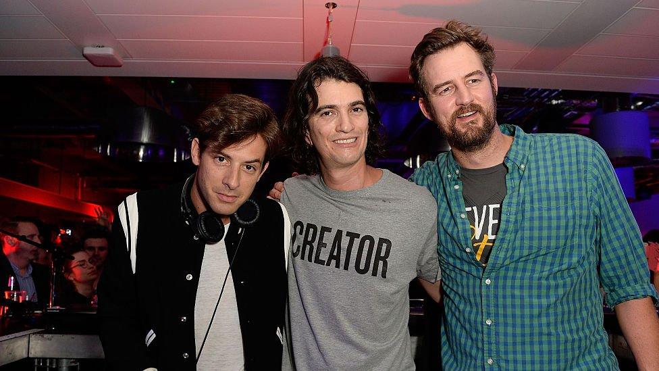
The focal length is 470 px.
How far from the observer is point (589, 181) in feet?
5.92

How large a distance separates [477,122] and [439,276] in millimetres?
680

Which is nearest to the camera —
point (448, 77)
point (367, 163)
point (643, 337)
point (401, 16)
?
point (643, 337)

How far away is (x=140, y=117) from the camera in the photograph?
4.94 m

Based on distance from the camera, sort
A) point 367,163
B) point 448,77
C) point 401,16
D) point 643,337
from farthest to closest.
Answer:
point 401,16 → point 367,163 → point 448,77 → point 643,337

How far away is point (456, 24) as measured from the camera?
2.17 meters

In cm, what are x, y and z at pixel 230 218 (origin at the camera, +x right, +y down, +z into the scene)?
(-41, 14, 192)

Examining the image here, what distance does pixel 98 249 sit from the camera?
6.20 m

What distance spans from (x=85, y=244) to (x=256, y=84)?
3.28 metres

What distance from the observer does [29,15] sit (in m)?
4.24

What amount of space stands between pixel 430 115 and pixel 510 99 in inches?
243

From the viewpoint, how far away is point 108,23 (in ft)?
14.3

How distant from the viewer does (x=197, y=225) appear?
6.05ft

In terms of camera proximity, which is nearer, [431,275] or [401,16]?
[431,275]

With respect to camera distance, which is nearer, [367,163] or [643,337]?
[643,337]

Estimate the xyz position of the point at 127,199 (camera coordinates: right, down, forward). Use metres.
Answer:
(-0.80, 0.05, 1.86)

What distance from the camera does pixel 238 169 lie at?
1864 mm

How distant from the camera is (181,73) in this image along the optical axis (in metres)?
5.56

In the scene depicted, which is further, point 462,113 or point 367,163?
point 367,163

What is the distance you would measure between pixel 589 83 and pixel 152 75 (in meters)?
5.43

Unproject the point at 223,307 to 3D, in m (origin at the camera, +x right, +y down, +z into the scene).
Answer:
(-0.42, 0.48, 1.85)

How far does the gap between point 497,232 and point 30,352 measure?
261 centimetres

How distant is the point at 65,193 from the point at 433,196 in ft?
48.4
